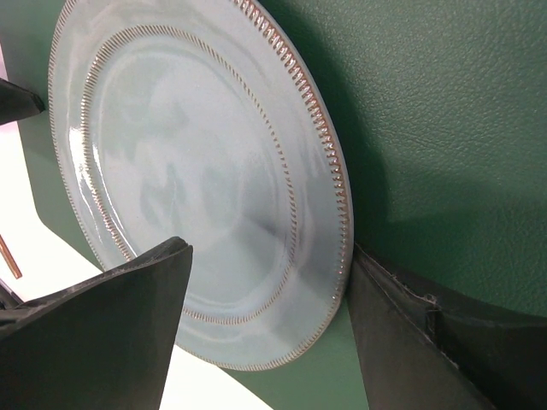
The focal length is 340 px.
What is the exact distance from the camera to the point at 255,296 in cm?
17.9

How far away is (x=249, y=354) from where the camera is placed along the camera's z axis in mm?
192

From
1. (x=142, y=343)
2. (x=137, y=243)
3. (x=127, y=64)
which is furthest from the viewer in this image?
(x=137, y=243)

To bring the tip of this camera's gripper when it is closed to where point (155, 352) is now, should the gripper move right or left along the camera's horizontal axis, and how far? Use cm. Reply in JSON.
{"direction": "left", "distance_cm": 3.4}

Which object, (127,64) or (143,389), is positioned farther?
(127,64)

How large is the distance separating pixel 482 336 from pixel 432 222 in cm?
8.0

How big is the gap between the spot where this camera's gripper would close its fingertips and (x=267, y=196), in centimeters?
2.1

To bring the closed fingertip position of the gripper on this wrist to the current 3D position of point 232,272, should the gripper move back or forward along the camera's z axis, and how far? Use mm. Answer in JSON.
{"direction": "forward", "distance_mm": 35}

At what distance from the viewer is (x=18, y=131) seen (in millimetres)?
312

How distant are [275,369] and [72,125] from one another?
21.0 cm

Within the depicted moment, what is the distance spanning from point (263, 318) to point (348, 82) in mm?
122

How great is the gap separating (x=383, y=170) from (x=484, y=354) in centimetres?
8.6

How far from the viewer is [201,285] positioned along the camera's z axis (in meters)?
0.205

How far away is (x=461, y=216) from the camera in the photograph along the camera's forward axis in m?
0.119

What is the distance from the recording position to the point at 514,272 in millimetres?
116

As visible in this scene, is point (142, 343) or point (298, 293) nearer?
point (142, 343)

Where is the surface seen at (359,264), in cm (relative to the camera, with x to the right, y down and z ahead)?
(3.2, 2.2, 12.2)

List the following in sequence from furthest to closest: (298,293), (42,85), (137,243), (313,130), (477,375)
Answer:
1. (42,85)
2. (137,243)
3. (298,293)
4. (313,130)
5. (477,375)

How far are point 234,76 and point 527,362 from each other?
127mm

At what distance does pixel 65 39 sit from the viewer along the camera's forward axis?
0.622 feet

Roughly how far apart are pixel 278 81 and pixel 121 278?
8.4 cm

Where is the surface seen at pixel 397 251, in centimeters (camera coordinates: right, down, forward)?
(5.2, 2.0, 13.7)

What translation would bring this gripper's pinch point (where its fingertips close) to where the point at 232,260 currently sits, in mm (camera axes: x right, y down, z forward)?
(-18, 13, 32)

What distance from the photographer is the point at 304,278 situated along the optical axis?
14.9cm

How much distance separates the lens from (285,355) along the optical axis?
0.568 feet

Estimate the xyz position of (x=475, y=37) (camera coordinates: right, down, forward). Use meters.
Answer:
(0.062, -0.050, 0.101)

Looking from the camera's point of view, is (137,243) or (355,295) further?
(137,243)
